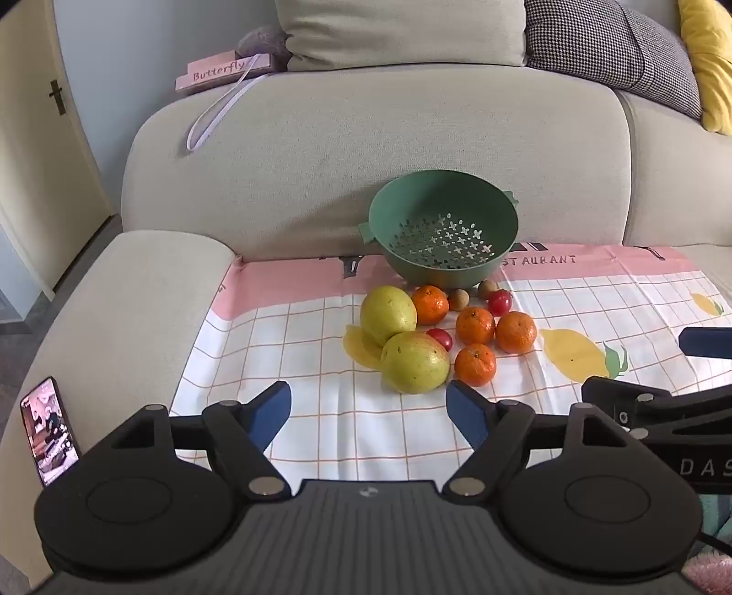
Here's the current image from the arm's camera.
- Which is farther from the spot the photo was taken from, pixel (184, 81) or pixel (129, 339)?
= pixel (184, 81)
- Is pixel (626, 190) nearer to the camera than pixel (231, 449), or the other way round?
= pixel (231, 449)
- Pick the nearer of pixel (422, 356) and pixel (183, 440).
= pixel (183, 440)
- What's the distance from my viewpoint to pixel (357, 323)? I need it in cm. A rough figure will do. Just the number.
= 41
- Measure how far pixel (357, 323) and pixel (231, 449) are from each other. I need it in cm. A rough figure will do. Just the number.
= 34
